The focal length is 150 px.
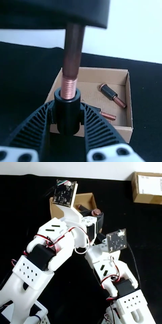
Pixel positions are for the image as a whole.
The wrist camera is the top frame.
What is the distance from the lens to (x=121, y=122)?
0.289 metres

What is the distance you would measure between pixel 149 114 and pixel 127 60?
0.597 ft

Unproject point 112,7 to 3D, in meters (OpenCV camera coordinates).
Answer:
(0.074, -0.174, 0.368)

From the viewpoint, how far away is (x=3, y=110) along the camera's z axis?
0.327 metres

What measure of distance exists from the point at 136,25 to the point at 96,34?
10.5cm

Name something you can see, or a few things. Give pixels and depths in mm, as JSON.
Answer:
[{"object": "black sleeve", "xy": [66, 115], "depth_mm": 113}]

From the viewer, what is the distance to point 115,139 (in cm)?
8.6

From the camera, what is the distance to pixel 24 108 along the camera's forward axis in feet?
1.082

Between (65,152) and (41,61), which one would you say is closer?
(65,152)

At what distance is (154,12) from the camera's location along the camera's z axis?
34.4 centimetres

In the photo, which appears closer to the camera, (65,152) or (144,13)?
(65,152)

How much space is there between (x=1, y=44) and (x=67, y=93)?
0.577 m

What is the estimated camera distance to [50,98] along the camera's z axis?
0.295 metres

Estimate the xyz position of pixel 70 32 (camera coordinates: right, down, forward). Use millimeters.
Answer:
(-6, -26, 80)

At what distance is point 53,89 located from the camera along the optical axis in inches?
12.17

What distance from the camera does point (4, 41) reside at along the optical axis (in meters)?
0.560

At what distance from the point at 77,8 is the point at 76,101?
0.213ft

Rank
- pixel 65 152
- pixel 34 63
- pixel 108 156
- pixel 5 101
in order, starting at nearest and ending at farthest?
pixel 108 156, pixel 65 152, pixel 5 101, pixel 34 63
